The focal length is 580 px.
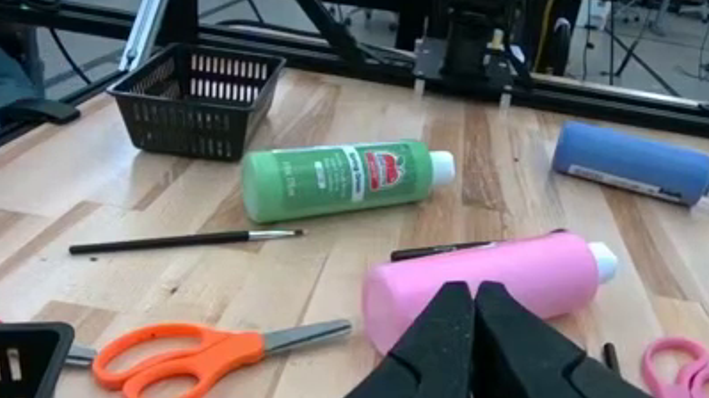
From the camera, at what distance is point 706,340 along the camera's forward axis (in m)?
0.341

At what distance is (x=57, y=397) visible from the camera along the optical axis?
0.883 ft

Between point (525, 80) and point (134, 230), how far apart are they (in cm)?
51.5

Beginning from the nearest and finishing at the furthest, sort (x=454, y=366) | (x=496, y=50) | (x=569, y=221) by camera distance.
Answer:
(x=454, y=366) → (x=569, y=221) → (x=496, y=50)

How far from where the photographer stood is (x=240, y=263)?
370 mm

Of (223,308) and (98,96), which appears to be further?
(98,96)

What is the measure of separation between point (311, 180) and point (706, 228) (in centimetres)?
34.3

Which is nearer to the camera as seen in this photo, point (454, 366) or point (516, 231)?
point (454, 366)

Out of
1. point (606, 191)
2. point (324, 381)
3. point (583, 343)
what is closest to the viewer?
point (324, 381)

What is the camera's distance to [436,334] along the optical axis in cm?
8.0

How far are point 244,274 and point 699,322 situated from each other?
0.294m

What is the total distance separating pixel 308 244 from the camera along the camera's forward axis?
1.302 feet

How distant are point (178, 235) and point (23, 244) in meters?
0.088

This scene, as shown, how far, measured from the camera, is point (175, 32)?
2.428 feet

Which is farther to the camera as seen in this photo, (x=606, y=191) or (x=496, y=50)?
(x=496, y=50)

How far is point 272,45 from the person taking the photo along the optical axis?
766 mm

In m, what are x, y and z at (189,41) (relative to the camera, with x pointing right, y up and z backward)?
(-0.205, 0.197, -0.751)

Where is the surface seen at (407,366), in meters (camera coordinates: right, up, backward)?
(0.007, -0.021, -0.070)

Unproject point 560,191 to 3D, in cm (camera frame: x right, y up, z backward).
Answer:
(18.8, 0.7, -51.0)

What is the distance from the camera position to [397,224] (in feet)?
1.407

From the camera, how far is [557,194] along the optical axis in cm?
50.2

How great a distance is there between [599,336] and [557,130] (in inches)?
14.27

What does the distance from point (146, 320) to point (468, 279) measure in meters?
0.173
